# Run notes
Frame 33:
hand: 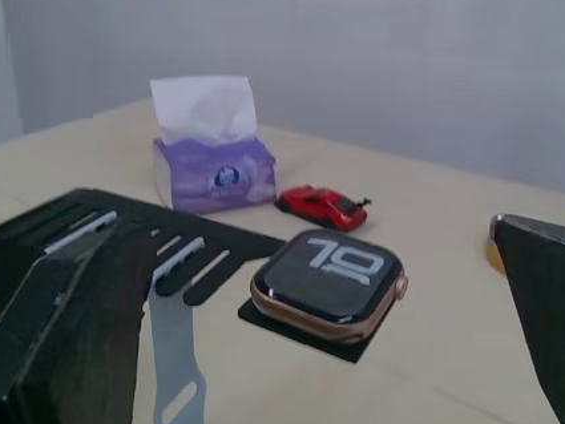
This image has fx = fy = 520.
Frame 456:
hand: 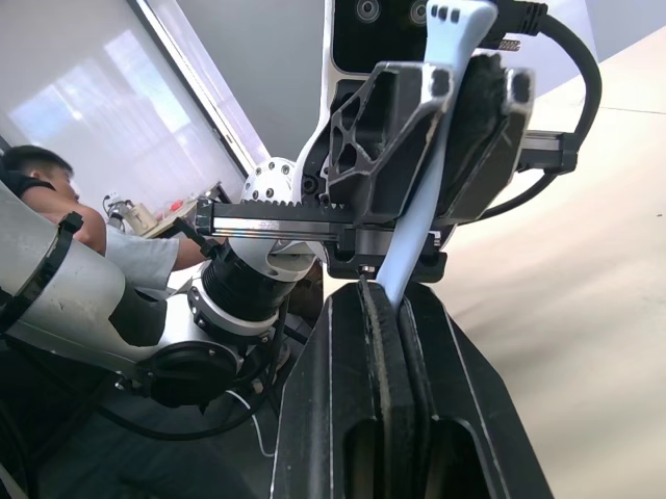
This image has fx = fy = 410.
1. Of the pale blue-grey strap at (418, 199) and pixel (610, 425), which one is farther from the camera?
Pixel (610, 425)
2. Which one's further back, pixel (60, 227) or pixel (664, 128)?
Pixel (664, 128)
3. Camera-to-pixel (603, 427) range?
About 18.8 cm
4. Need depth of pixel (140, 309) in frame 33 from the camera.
About 9.4 cm
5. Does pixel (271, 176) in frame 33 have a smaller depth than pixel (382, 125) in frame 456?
Nope
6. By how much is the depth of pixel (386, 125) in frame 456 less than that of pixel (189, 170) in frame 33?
44.8 cm
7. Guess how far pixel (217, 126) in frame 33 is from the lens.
About 57.4 cm
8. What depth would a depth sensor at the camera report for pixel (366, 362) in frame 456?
About 6.4 cm
